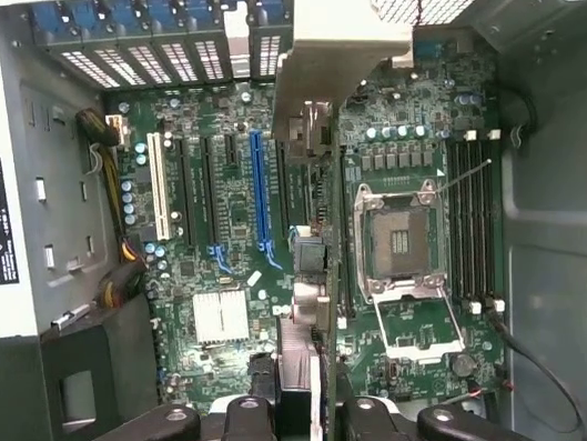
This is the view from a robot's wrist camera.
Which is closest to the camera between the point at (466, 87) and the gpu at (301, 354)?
The gpu at (301, 354)

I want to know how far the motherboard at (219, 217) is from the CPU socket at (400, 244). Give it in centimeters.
15.6 centimetres

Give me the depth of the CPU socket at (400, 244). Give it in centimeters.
37.8 centimetres

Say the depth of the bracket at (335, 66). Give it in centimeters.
9.7 centimetres

